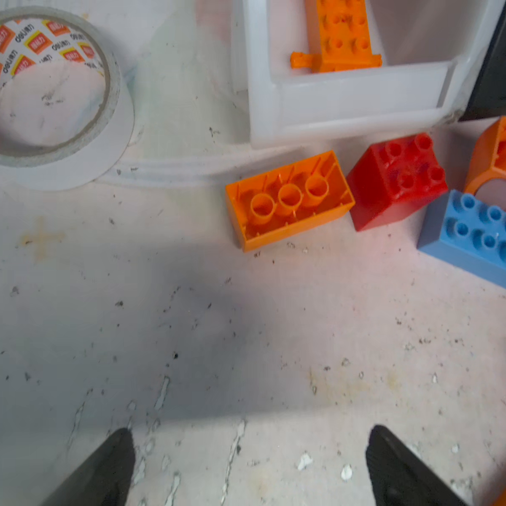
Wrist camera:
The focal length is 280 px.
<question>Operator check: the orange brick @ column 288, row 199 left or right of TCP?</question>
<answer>right</answer>
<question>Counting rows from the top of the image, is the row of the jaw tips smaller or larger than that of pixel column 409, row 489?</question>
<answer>Smaller</answer>
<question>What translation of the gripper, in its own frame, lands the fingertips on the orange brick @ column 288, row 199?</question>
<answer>0.9 inches to the right; 1.9 inches up; 3.8 inches forward</answer>
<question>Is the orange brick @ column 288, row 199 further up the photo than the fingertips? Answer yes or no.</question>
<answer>Yes</answer>
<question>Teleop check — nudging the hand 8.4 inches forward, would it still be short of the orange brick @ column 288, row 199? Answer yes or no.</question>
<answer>No</answer>
